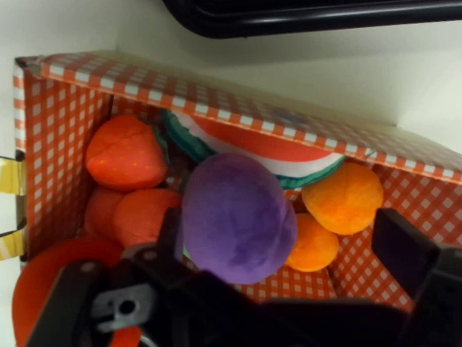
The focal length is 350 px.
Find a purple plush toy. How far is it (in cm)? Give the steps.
Pixel: (237, 219)
Edges: (183, 193), (293, 246)
Apparent span = √((293 − 183)² + (246 − 193)²) = 122 px
Physical span ≈ 7.3 cm
Depth = focal length × physical span / apparent span = 350 × 7.3 / 122 = 20.9 cm
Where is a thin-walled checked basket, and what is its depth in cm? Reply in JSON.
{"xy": [55, 144], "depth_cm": 20.7}
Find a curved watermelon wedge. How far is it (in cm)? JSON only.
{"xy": [254, 144], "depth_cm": 22.7}
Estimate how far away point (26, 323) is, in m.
0.197
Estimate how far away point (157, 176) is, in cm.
24.3
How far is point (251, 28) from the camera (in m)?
0.210
